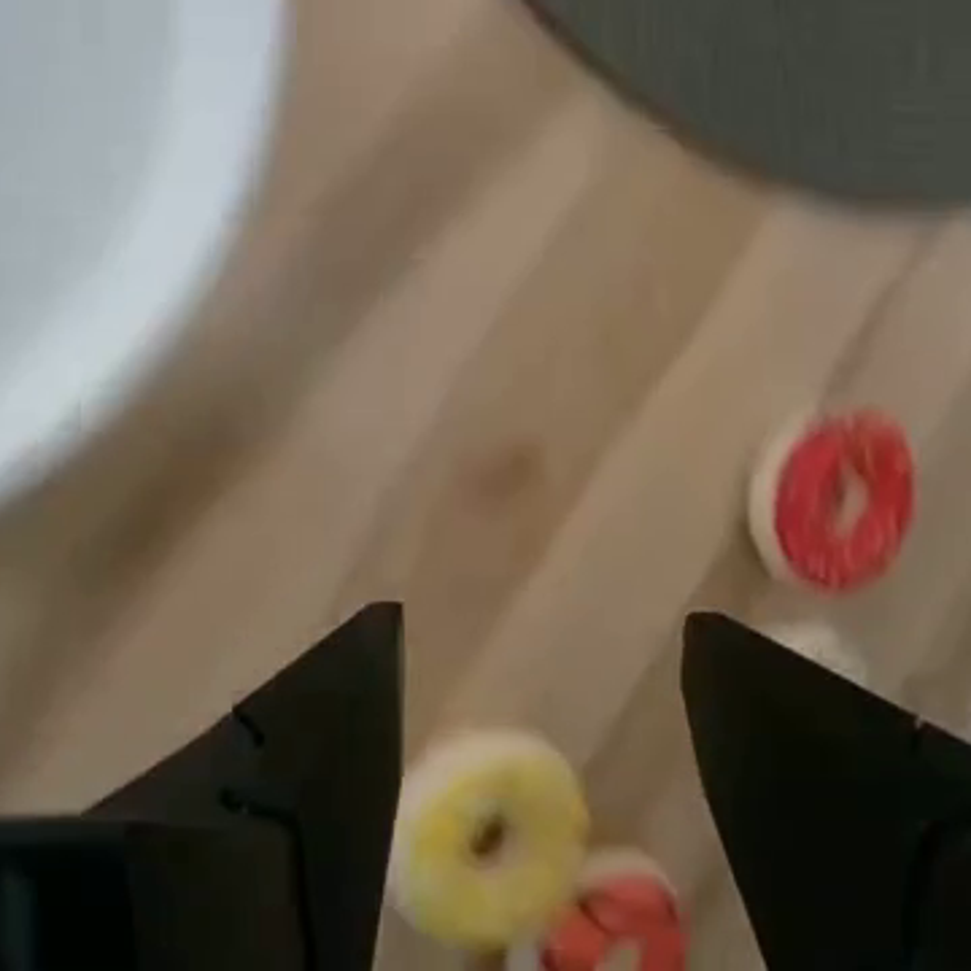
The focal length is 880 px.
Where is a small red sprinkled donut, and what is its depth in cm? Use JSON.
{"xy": [832, 484], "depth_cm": 27.2}
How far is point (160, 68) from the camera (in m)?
0.15
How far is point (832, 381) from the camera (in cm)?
27.6
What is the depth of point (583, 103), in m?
0.22
